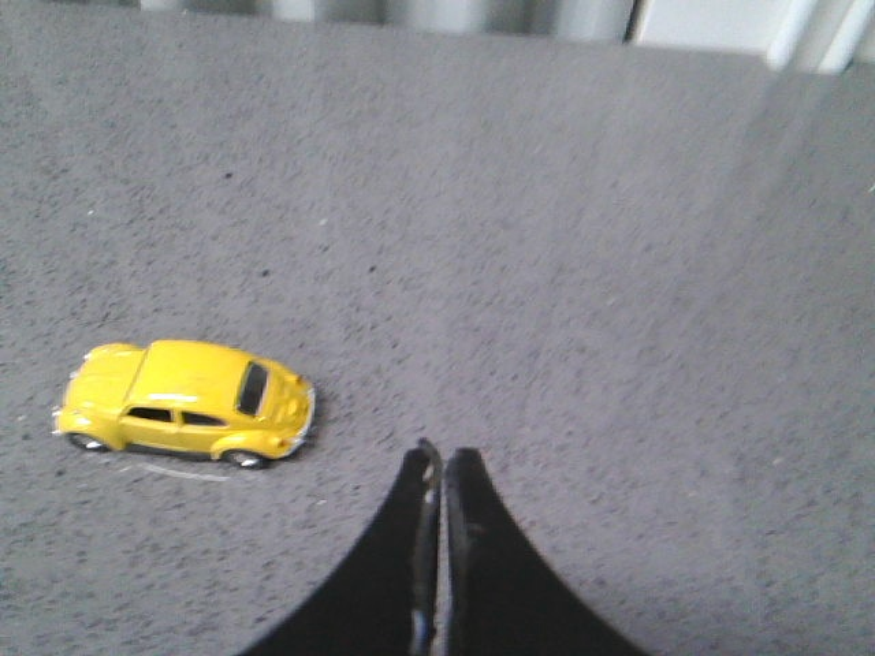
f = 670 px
The maximum extent of the yellow beetle at (229, 403) is roughly 10.5 centimeters.
The yellow beetle at (229, 403) has a width of 4.8 centimeters.
